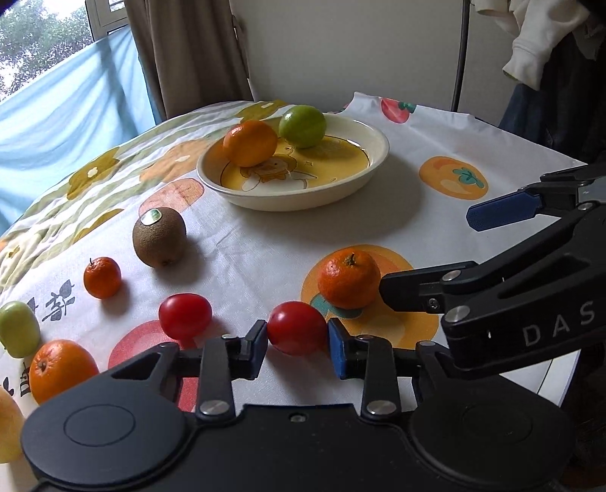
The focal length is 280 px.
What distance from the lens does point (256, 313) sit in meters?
0.18

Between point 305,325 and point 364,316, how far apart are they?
0.05 meters

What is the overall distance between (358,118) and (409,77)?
1.755 feet

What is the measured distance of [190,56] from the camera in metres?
1.06

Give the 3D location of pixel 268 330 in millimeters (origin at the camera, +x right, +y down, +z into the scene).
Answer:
(-16, 35, 144)

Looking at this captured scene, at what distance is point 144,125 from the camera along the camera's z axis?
4.141 ft

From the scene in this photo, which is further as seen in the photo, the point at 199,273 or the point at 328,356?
the point at 199,273

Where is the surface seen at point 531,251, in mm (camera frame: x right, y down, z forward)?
(70, -3, 63)

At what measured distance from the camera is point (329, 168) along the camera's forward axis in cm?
28.6

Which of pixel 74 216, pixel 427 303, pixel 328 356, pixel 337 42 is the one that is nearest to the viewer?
pixel 427 303

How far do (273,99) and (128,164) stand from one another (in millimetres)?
798

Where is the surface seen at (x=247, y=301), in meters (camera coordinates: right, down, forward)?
(-0.035, 0.027, 0.191)

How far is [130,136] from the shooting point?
1.24m

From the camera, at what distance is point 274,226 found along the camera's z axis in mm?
239

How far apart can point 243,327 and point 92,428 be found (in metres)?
0.14

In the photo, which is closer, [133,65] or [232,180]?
[232,180]

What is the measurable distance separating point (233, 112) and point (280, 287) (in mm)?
1080

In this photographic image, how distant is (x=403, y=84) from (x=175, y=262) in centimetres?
88.9

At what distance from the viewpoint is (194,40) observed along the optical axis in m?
1.02

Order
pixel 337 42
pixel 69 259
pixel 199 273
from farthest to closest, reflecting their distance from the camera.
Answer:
pixel 337 42, pixel 69 259, pixel 199 273

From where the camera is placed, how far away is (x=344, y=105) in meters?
0.98

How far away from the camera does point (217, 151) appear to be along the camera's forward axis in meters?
0.30

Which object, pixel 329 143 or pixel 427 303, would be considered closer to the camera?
pixel 427 303
